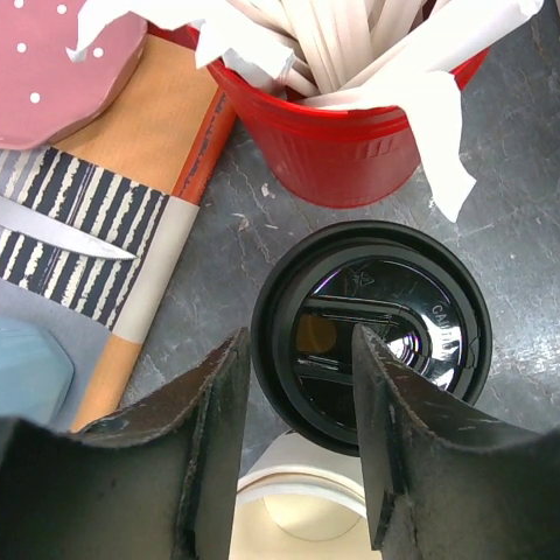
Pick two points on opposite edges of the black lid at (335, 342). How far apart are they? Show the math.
True size ≈ 8.2 cm
Edges: (257, 377), (474, 282)
Size in pixels = √((474 − 257)² + (377 − 282)²) = 237 px
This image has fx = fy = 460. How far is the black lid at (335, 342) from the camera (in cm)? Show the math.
Depth = focal length × true size / size in pixels = 460 × 8.2 / 237 = 15.9 cm
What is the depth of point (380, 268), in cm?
15.4
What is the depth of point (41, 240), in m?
0.294
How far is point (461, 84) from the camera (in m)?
0.141
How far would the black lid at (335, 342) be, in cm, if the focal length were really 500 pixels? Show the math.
Depth = focal length × true size / size in pixels = 500 × 8.2 / 237 = 17.3 cm
